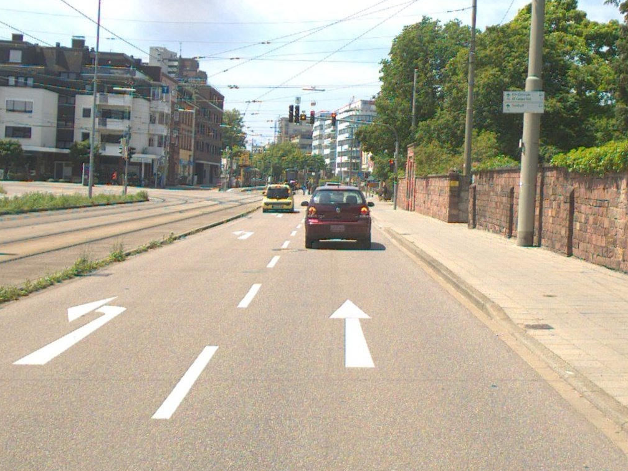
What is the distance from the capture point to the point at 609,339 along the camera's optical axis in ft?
32.1

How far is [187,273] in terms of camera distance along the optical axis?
16966 mm

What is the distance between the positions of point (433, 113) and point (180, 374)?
2707 inches

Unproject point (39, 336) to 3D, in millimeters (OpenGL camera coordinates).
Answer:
(-2701, -941, -10152)

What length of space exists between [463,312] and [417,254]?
9.71 meters

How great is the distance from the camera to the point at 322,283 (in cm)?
1552

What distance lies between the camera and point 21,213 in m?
35.4

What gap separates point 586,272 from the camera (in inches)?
656

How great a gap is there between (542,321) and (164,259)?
33.4ft

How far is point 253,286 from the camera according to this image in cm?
1497

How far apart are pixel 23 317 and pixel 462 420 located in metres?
6.48

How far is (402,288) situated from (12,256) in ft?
26.4

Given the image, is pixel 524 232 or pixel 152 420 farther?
pixel 524 232

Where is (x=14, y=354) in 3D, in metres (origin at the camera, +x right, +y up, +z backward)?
(-2.66, -1.00, -9.15)

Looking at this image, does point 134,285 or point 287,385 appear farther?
point 134,285

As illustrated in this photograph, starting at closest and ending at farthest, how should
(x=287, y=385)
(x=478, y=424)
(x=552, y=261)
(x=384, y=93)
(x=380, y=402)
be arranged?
(x=478, y=424)
(x=380, y=402)
(x=287, y=385)
(x=552, y=261)
(x=384, y=93)

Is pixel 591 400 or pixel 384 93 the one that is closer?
pixel 591 400

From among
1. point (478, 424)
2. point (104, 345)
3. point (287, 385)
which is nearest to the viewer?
point (478, 424)

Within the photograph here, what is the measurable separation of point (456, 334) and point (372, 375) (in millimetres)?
2375

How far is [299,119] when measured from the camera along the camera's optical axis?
65.3 meters

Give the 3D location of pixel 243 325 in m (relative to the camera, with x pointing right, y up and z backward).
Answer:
(-0.75, -0.92, -10.96)

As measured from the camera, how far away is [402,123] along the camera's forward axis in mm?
75752

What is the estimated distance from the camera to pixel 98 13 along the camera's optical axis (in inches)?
1971
